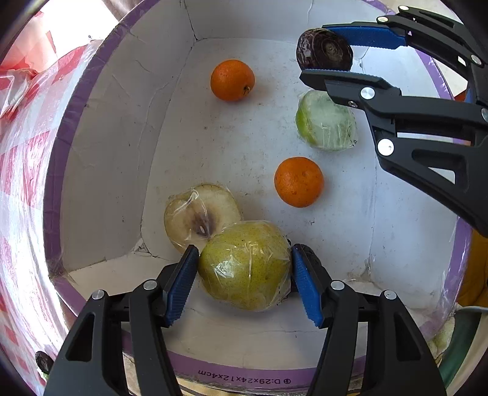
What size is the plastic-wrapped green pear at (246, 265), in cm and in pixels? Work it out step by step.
Real size ≈ 5.6 cm
Opposite edges: (198, 265), (292, 265)
Size in the image = 292 − 198 = 94 px
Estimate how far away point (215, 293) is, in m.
0.100
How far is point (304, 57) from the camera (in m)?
0.081
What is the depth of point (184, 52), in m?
0.174
